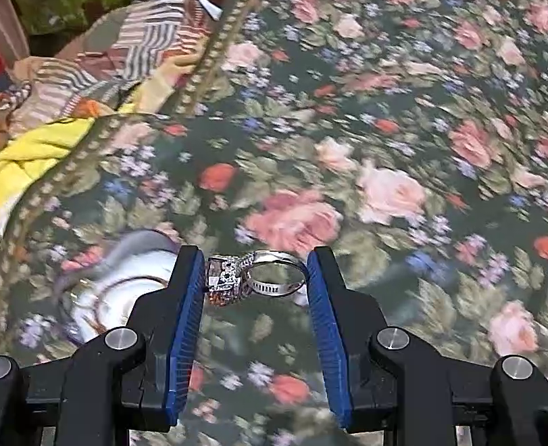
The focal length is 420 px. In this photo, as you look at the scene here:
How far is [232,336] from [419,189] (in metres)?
0.16

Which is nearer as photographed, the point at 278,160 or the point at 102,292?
the point at 102,292

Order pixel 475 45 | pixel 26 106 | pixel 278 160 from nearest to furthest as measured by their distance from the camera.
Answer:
pixel 278 160
pixel 475 45
pixel 26 106

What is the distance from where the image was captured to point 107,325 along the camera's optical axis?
0.798ft

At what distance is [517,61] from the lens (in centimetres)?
47.8

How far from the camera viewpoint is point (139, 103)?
1.816 ft

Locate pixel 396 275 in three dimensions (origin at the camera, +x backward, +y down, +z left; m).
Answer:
(-0.243, 0.033, -0.074)

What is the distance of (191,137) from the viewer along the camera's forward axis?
1.168ft

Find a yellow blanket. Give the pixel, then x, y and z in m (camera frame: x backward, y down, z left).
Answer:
[39, 150], at (-0.458, -0.082, 0.292)

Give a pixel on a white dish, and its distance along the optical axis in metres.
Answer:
(118,287), 0.260 metres

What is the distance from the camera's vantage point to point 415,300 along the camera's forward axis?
23.7 cm

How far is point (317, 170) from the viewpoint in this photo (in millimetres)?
301

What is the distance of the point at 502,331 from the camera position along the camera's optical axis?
217mm

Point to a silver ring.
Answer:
[279, 277]

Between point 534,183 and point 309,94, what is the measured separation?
0.29 meters

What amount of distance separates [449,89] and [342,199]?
22.1cm

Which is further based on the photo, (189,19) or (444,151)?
(189,19)

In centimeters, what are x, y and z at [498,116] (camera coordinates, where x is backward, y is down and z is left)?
(-40.1, -10.8, -24.9)

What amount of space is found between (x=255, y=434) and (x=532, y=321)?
0.17 m

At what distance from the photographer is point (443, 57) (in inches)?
18.55
